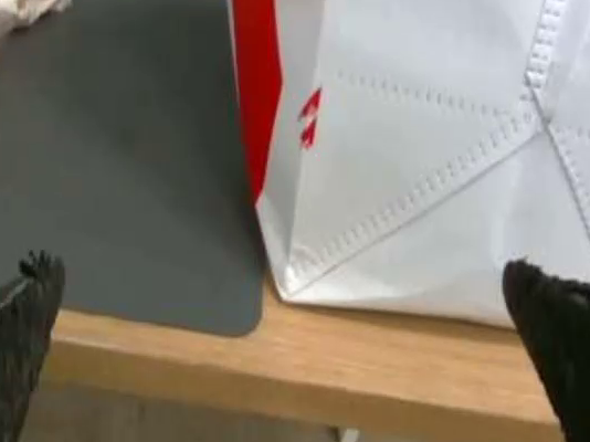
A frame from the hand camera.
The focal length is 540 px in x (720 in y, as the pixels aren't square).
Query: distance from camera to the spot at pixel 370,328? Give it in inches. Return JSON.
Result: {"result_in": 11.6}
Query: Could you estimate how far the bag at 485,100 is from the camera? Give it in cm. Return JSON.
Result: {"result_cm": 25.3}
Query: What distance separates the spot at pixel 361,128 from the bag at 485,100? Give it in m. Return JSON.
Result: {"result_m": 0.055}
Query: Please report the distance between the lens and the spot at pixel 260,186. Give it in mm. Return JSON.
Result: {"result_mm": 289}
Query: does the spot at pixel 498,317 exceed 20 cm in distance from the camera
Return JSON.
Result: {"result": true}
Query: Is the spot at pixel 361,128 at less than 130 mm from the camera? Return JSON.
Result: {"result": false}
